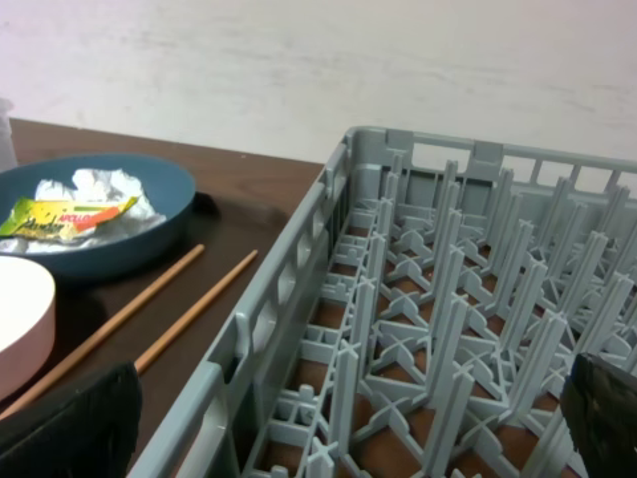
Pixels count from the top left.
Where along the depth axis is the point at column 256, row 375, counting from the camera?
23.1 cm
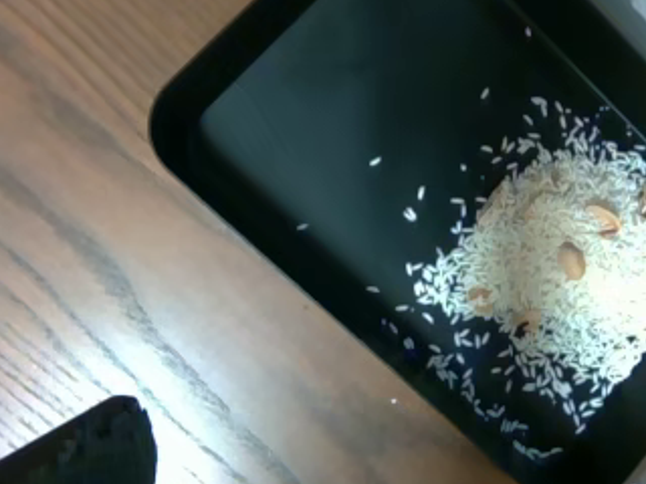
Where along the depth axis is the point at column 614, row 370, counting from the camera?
32.9 cm
